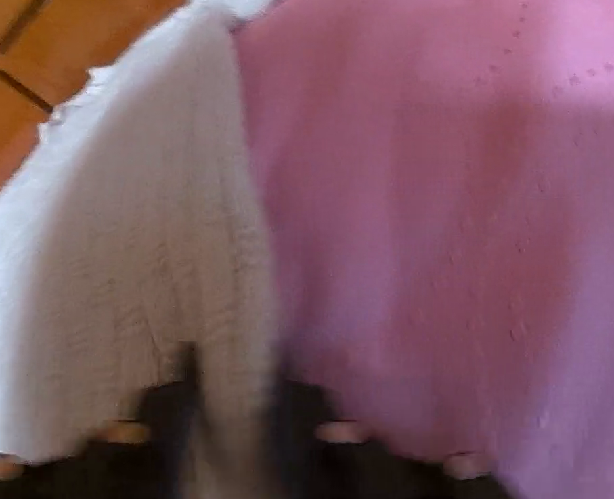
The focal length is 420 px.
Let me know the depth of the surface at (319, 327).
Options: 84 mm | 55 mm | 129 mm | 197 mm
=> 129 mm
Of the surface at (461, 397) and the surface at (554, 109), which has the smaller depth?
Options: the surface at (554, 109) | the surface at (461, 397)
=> the surface at (461, 397)
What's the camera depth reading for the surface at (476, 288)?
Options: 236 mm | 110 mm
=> 110 mm
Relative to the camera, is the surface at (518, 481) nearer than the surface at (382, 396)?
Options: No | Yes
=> Yes
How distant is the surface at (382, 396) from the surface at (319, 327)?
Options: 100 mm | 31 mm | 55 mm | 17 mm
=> 31 mm
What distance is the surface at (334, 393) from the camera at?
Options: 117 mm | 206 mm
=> 117 mm
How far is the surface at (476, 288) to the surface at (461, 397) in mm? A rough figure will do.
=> 30 mm
